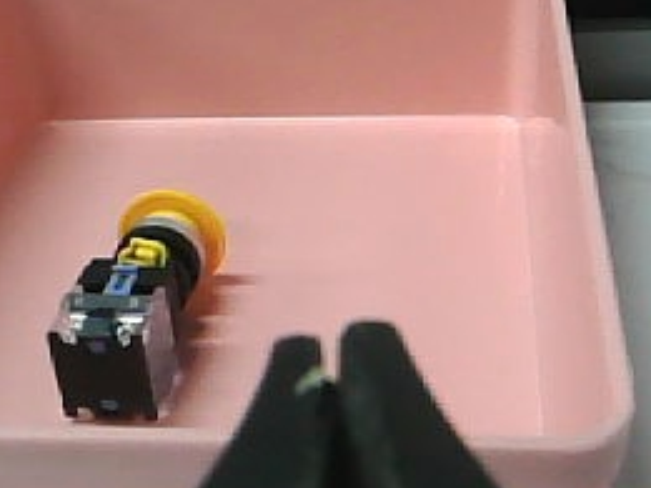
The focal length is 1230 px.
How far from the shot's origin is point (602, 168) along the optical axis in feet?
1.64

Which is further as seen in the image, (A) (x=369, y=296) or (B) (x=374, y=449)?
(A) (x=369, y=296)

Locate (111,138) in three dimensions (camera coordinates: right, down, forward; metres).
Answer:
(-0.094, -0.046, 0.538)

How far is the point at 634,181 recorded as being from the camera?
0.49 meters

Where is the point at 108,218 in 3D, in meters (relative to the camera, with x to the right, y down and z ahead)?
(-0.084, -0.010, 0.483)

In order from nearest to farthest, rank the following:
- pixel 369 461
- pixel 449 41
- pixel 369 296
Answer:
pixel 369 461 < pixel 369 296 < pixel 449 41

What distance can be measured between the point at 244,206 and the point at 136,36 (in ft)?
0.33

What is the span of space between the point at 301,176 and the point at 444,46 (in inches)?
3.31

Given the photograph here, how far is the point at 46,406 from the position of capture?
39.4 centimetres

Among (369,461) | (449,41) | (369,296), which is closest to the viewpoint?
(369,461)

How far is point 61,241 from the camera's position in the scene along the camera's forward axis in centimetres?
47.1

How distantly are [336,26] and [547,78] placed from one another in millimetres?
132

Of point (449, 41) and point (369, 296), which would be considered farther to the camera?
point (449, 41)

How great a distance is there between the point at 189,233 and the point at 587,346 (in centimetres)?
17.2

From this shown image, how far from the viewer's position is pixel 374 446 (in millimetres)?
92

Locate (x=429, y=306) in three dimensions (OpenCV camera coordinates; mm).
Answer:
(35, 21, 421)

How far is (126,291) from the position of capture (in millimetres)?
377

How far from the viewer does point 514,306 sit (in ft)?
1.38

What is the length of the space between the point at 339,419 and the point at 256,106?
45.3cm

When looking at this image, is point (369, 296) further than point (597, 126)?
No

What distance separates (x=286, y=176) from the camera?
19.72 inches

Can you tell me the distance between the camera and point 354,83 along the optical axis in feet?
1.74

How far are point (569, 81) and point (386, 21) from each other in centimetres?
17.0
